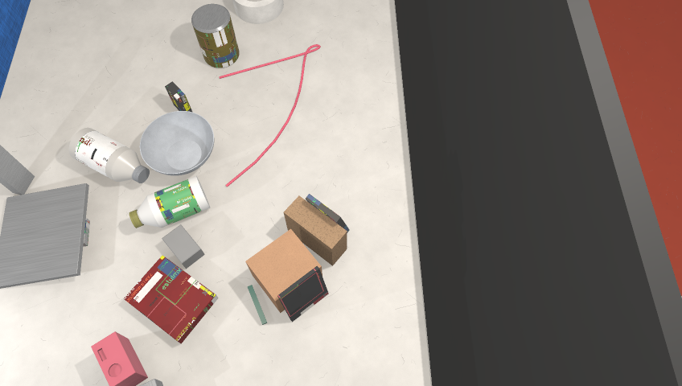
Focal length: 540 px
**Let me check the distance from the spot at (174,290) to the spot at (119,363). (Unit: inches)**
5.4

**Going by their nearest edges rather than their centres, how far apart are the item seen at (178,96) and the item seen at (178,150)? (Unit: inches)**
0.8

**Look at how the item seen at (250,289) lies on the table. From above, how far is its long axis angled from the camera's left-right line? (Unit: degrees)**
65

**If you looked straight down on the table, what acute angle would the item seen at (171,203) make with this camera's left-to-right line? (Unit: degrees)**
25

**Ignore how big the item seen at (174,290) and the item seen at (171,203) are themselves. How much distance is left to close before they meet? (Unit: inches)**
2.0

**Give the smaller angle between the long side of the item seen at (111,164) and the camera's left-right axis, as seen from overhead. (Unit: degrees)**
29

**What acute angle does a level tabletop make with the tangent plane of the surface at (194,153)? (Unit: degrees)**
0

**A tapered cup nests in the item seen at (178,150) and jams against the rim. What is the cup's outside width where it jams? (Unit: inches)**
5.1

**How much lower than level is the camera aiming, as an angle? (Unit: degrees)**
64

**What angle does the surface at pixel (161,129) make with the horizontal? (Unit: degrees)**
58

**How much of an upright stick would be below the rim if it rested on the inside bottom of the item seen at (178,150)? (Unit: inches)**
1.9

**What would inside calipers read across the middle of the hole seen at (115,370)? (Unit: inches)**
0.8

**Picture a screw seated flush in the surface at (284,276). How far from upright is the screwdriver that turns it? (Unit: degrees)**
0

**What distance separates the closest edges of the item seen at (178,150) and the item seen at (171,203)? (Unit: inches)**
0.4

